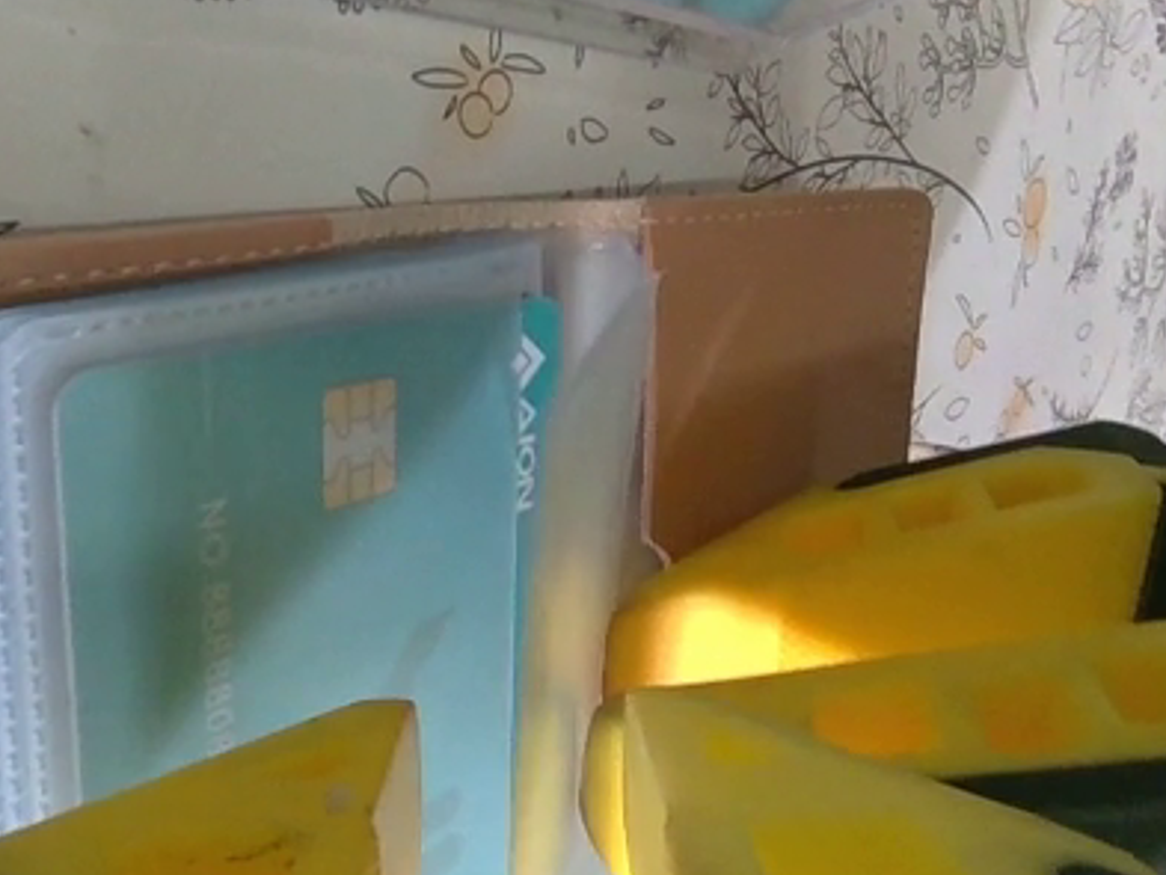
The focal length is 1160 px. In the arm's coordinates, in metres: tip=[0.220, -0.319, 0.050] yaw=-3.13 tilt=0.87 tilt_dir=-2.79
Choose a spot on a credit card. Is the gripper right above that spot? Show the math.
Credit card: at (286, 565)
Where the gripper would land: (363, 674)
Error right in the image ≈ -0.008 m
Error up in the image ≈ 0.013 m
Image right, in the arm's axes = (cos(yaw), sin(yaw)) = (cos(-3.13), sin(-3.13)) = (-1.000, -0.012)
Image up, in the arm's axes = (-sin(yaw), cos(yaw)) = (0.012, -1.000)
Move = error right · image right + error up · image up = -0.008 · (-1.000, -0.012) + 0.013 · (0.012, -1.000) = (0.008, -0.013) m
Target = tip + move = (0.220, -0.319) + (0.008, -0.013) = (0.228, -0.332) m
Distance to move = √(0.008² + (-0.013)²) = 0.015 m
Lined up (within 0.02 m)? 0.015 < 0.02, so yes
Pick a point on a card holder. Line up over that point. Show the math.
Card holder: at (790, 327)
Where the gripper would land: (363, 674)
Error right in the image ≈ 0.074 m
Error up in the image ≈ 0.021 m
Image right, in the arm's axes = (cos(yaw), sin(yaw)) = (cos(-3.13), sin(-3.13)) = (-1.000, -0.012)
Image up, in the arm's axes = (-sin(yaw), cos(yaw)) = (0.012, -1.000)
Move = error right · image right + error up · image up = 0.074 · (-1.000, -0.012) + 0.021 · (0.012, -1.000) = (-0.074, -0.022) m
Target = tip + move = (0.220, -0.319) + (-0.074, -0.022) = (0.146, -0.341) m
Distance to move = √((-0.074)² + (-0.022)²) = 0.077 m
Lined up before the move (within 0.02 m)? 0.077 ≥ 0.02, so no
